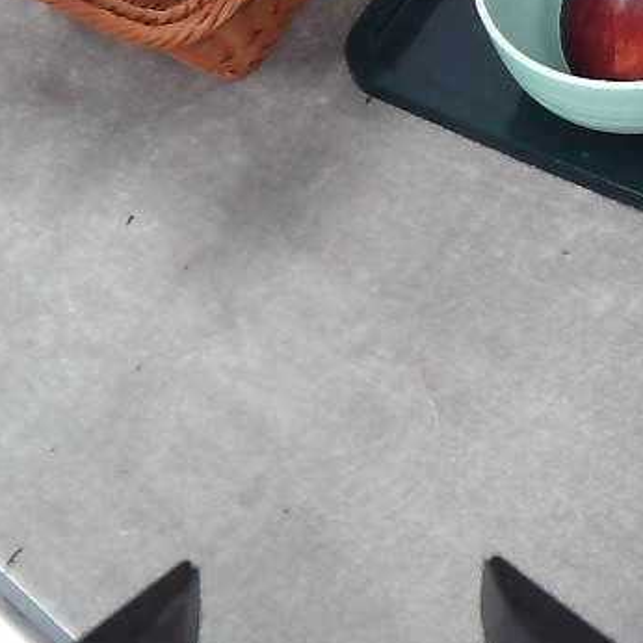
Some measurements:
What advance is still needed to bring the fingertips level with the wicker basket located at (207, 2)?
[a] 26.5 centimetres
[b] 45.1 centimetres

a

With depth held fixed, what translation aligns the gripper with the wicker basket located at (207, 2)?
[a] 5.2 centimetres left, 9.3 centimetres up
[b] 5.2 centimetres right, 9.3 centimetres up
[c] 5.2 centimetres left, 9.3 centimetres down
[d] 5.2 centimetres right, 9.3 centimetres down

a

